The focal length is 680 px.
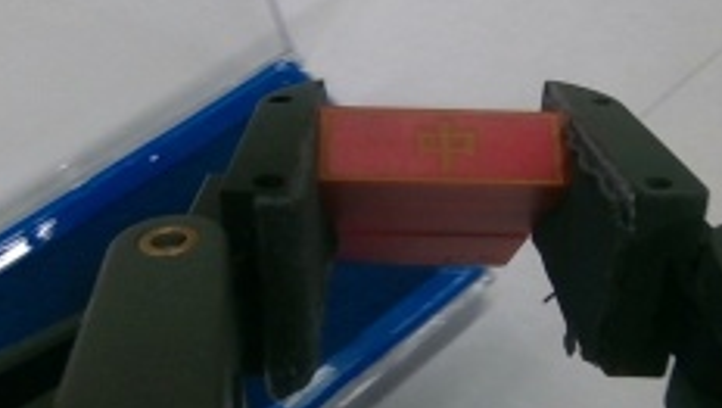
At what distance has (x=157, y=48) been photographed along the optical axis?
8.44 inches

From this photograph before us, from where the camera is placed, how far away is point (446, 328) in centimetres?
17.7

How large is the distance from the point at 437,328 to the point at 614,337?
0.096m

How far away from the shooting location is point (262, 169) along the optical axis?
80 millimetres

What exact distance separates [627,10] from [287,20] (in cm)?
11.4

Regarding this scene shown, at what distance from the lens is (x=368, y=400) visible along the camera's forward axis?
0.169 m

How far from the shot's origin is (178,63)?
0.212 meters

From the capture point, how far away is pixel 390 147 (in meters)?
0.084

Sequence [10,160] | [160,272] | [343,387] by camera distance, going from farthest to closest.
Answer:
[10,160] → [343,387] → [160,272]

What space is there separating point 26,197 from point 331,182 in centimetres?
14.0

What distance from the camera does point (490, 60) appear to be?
21.5 cm

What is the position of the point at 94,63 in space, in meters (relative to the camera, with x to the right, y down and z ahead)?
(-0.082, -0.043, 0.211)

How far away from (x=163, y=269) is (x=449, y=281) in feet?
0.345

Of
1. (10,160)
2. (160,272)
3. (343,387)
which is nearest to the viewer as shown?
(160,272)

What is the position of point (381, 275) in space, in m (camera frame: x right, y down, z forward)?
(0.005, 0.018, 0.168)

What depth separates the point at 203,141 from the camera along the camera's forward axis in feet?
0.596

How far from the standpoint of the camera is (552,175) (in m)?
0.083

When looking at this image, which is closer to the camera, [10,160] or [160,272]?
[160,272]

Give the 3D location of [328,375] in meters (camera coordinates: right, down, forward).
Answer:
(-0.007, 0.040, 0.156)

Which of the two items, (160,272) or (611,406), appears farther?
(611,406)

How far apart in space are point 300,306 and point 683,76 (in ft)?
0.592

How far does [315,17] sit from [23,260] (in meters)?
0.114

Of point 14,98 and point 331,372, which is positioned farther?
point 14,98
